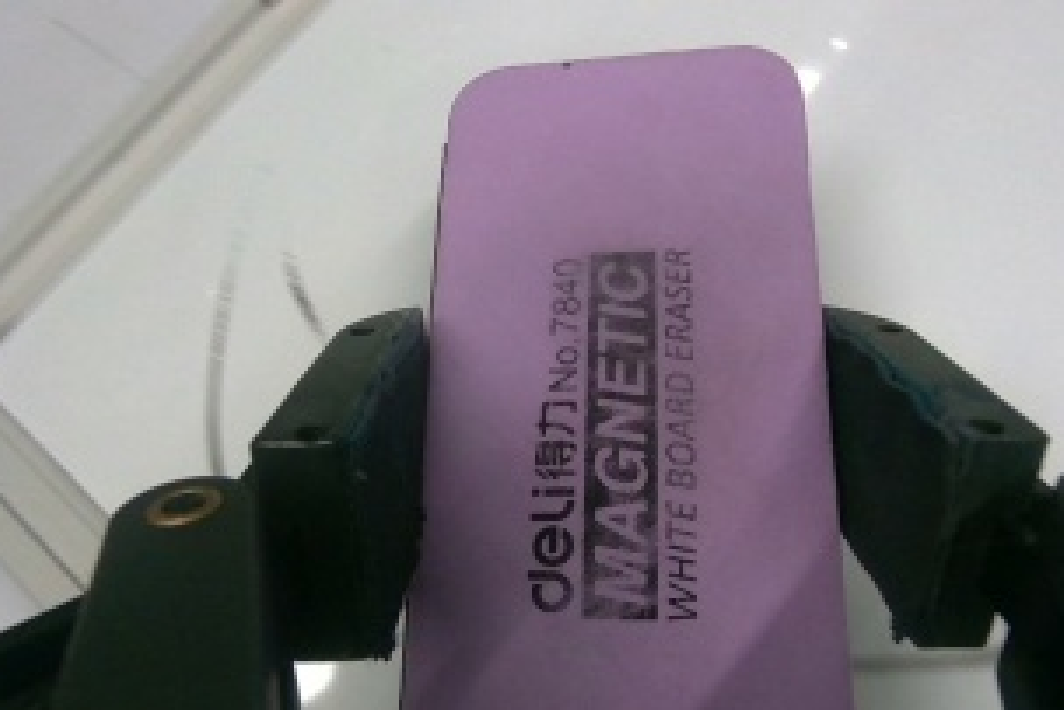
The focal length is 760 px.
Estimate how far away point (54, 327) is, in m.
0.144
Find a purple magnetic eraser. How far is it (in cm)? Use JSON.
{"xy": [628, 697], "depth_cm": 8.6}
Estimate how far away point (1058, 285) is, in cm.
11.9
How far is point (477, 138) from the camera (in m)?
0.111
